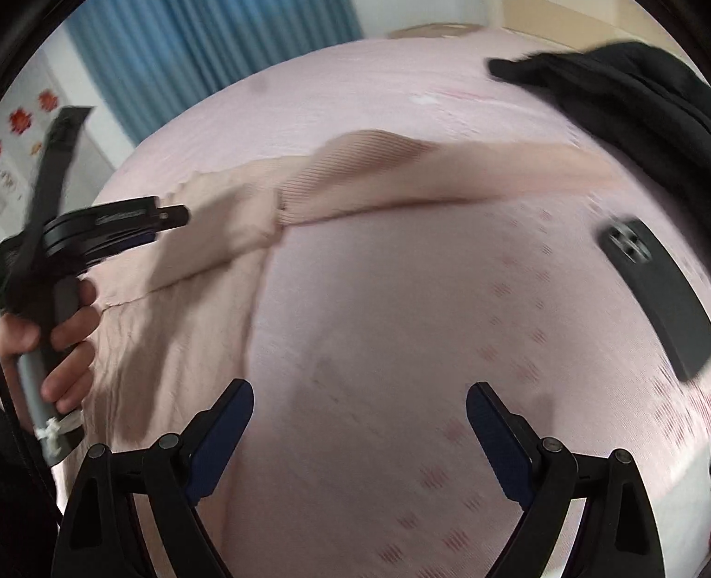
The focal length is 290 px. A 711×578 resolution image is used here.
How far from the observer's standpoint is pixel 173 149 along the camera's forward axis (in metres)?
0.61

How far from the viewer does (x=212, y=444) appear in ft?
0.23

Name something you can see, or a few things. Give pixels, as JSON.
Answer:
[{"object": "black garment", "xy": [632, 92]}, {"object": "black phone", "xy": [660, 296]}]

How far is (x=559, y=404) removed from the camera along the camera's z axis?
0.12m

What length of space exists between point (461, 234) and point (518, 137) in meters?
0.19

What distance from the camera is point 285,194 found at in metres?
0.28

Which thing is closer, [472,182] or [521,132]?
[472,182]

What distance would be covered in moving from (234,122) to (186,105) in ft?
5.53

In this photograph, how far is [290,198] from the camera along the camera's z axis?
0.27 m

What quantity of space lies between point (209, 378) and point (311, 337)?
0.08 metres

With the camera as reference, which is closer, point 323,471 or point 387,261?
point 323,471

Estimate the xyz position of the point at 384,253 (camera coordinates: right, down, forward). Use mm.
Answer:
(21, -25, 204)

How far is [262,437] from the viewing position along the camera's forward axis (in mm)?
148

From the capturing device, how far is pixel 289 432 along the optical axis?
0.15 metres

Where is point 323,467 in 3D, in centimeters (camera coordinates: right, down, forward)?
(-1.8, 9.5, 13.2)

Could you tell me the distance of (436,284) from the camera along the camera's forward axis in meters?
0.18

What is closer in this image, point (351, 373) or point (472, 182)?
point (351, 373)

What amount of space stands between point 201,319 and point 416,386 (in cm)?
17.6
